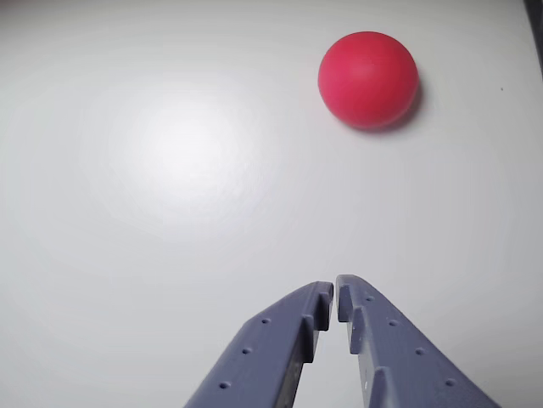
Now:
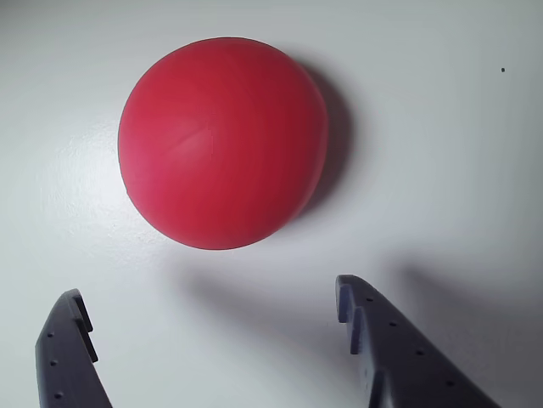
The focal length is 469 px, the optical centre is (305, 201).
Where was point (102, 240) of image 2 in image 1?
[282, 127]
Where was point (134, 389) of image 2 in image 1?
[270, 220]
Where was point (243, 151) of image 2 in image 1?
[395, 84]
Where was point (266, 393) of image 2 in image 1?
[354, 234]
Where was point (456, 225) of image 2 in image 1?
[470, 164]
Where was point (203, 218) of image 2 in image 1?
[370, 107]
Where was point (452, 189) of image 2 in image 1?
[471, 145]
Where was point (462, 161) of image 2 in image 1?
[478, 133]
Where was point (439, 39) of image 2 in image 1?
[476, 73]
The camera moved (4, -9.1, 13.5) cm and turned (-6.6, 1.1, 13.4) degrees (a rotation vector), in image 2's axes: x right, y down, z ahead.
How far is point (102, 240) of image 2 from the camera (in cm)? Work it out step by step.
Match in image 1: (282, 127)
Lens distortion: too large to triangulate
Depth by eye: about 15.7 cm
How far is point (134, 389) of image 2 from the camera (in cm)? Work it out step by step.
Match in image 1: (270, 220)
Lens distortion: too large to triangulate
Depth by eye: about 15.9 cm
